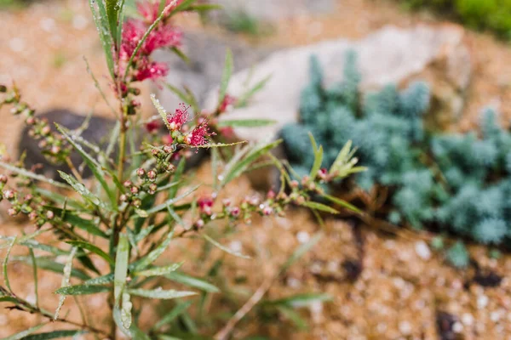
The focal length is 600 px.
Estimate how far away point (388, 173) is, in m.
0.729
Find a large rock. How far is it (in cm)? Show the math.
Location: (374, 69)
Edges: (208, 97), (468, 56)
Apparent span = sqrt((468 - 208)^2 + (97 - 56)^2) = 263 px
Actual span: about 38.8 cm
Distance from the camera = focal length * actual span / apparent span = 600 * 38.8 / 263 = 88.5 cm
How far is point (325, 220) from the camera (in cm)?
76.1
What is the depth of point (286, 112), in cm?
82.3
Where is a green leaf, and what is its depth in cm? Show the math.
Location: (92, 167)
Edges: (55, 123), (117, 208)
Apparent span = sqrt((117 - 55)^2 + (208 - 123)^2) = 105 px
Actual span: about 6.5 cm
Distance from the camera = focal length * actual span / apparent span = 600 * 6.5 / 105 = 37.1 cm
